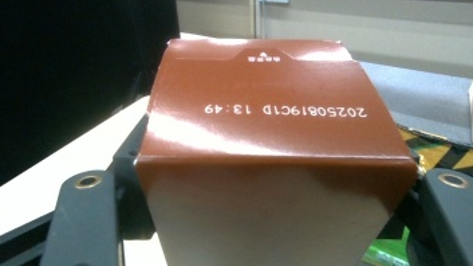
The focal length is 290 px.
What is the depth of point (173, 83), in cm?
8.2
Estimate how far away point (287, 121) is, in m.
0.071
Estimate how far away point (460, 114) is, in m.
1.584
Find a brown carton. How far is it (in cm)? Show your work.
Location: (269, 145)
Edges: (140, 151), (409, 151)
Apparent size = 409 - 140 = 269 px
Real size ≈ 6.0 cm
Distance = focal length * real size / apparent size = 290 * 6.0 / 269 = 6.5 cm
